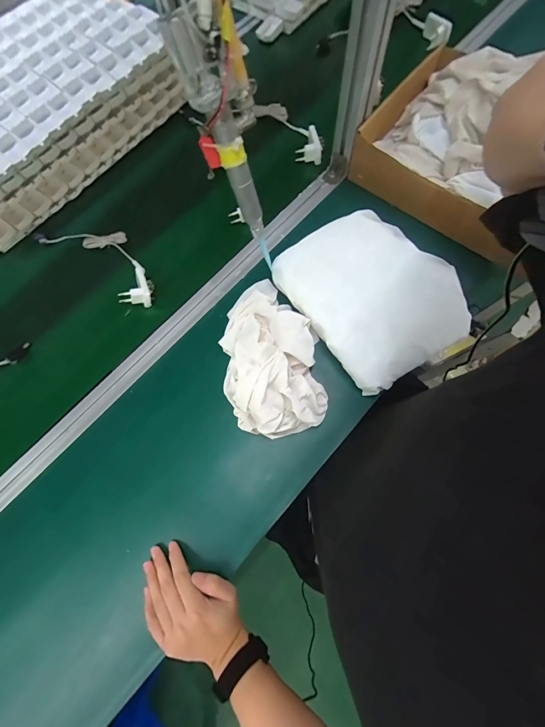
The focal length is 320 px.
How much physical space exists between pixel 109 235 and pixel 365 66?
1.582 ft

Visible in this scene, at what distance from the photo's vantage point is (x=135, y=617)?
44.8 cm

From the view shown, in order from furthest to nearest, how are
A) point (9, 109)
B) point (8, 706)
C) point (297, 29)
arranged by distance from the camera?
1. point (297, 29)
2. point (9, 109)
3. point (8, 706)

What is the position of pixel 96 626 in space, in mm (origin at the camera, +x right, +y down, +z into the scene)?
(-239, 356, 426)

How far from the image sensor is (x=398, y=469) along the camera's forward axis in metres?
0.48

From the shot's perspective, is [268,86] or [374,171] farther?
[268,86]

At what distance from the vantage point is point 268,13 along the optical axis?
0.72m

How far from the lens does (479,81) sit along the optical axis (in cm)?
46.5

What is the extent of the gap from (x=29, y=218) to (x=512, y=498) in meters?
0.91

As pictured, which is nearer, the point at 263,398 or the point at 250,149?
the point at 263,398

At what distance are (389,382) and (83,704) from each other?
56.4cm

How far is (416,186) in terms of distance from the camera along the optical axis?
494 millimetres

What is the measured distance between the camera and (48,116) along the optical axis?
549 millimetres

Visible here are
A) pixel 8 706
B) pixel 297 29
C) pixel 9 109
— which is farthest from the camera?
pixel 297 29

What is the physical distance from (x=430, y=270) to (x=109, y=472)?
0.63m

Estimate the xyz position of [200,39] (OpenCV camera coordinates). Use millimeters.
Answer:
(-54, -246, 239)

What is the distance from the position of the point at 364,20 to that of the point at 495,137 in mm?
310

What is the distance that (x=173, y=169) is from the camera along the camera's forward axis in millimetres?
526

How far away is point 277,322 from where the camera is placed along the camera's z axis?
467 millimetres

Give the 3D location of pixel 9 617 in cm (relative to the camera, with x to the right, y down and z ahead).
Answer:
(-33.7, 32.5, 40.4)

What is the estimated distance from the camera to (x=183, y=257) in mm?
621

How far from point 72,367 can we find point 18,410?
4.32 inches

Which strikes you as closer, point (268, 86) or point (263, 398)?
point (263, 398)
